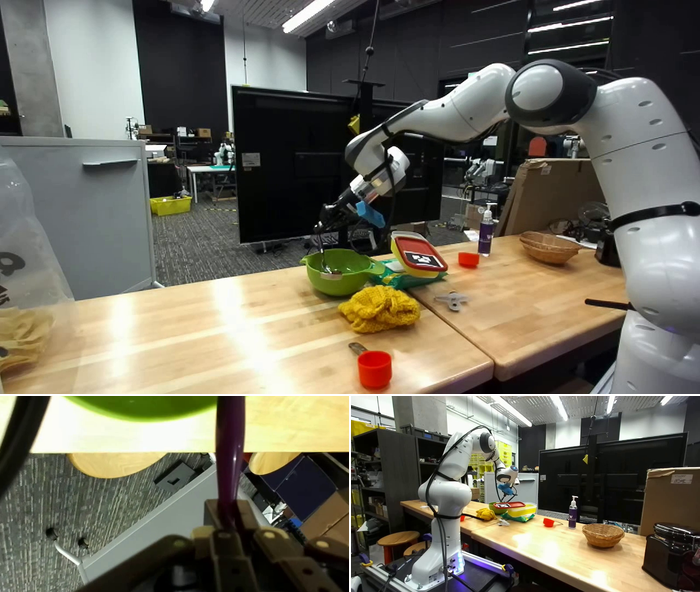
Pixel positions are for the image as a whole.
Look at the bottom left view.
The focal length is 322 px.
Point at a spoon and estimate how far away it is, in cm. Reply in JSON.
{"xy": [231, 431], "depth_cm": 15.2}
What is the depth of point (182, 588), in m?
0.122
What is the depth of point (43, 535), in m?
2.126
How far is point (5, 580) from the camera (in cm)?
236.0
